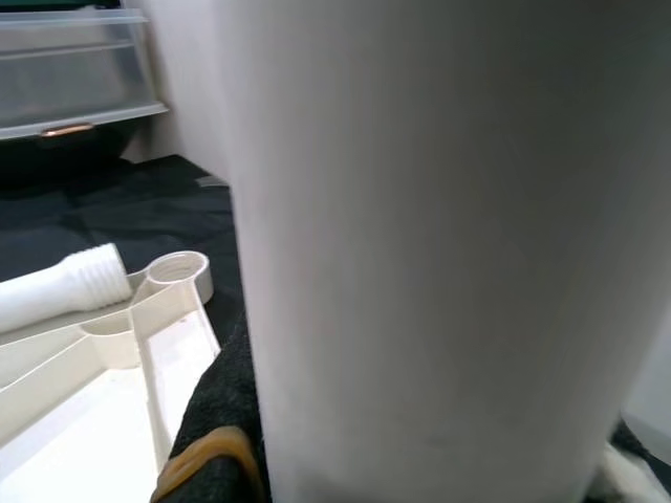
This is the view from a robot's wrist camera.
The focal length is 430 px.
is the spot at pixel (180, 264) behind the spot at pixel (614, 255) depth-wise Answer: Yes.
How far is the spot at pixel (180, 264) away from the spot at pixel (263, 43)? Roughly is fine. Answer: Close to 0.37 m.
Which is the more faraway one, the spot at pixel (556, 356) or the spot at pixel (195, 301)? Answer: Farther: the spot at pixel (195, 301)
